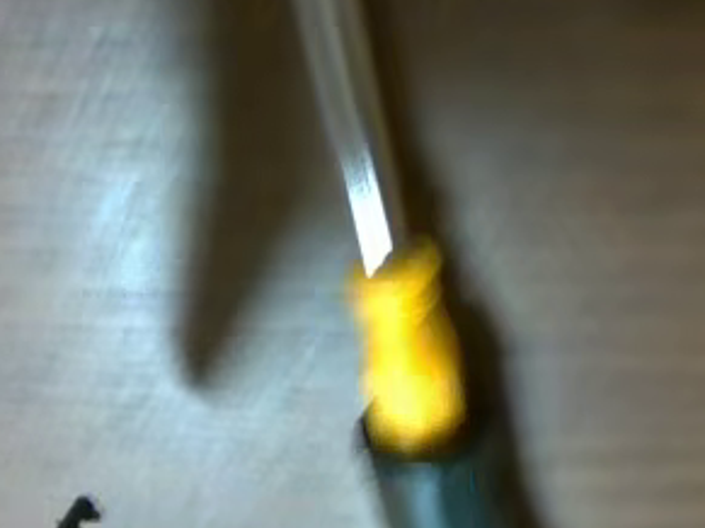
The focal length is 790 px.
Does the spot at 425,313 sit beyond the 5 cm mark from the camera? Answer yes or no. yes
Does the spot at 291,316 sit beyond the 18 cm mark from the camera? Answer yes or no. no
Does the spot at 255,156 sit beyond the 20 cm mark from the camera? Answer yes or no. no
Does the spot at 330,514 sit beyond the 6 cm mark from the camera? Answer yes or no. yes
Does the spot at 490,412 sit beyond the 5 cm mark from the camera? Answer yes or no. yes
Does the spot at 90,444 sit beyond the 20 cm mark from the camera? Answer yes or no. no
